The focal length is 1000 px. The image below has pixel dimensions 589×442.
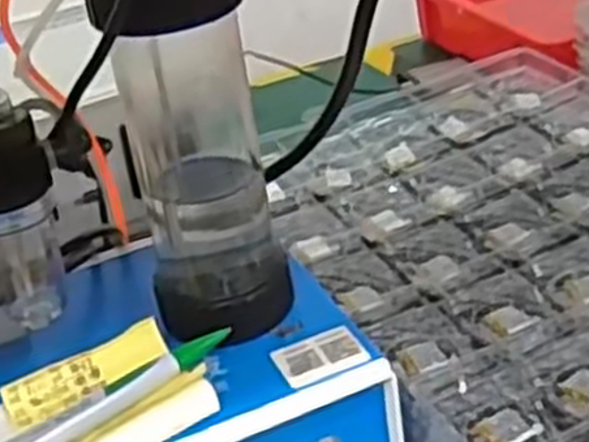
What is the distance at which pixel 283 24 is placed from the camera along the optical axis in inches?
89.03

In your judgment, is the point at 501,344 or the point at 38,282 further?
the point at 501,344

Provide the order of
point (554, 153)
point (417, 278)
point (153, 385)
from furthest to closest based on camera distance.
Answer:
1. point (554, 153)
2. point (417, 278)
3. point (153, 385)

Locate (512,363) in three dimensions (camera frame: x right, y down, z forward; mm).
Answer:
(116, 75, 534)

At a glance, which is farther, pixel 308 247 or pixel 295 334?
pixel 308 247

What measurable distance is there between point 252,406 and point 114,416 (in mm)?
61

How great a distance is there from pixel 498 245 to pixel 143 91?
27.8 cm

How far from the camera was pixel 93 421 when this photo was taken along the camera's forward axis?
0.43 metres

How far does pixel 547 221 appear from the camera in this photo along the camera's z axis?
64.9 centimetres

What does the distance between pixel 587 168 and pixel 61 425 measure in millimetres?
409

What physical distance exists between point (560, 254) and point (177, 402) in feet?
0.91

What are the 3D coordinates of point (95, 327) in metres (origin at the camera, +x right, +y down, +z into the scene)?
(-0.112, 0.060, 0.573)

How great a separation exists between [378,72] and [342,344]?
63.2cm

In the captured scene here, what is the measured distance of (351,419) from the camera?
18.69 inches

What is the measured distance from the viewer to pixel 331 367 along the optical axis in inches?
18.48

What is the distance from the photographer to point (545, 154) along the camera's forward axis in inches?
28.66

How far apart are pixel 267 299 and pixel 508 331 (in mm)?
150

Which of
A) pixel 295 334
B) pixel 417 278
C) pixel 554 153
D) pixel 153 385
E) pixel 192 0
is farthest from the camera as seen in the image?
pixel 554 153

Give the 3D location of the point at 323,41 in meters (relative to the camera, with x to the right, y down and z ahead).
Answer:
(0.068, -0.414, 2.272)

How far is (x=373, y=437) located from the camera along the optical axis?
0.48 meters

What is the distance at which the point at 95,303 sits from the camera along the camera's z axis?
1.890ft

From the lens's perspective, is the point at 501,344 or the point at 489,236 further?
the point at 489,236

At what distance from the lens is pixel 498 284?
1.923 feet
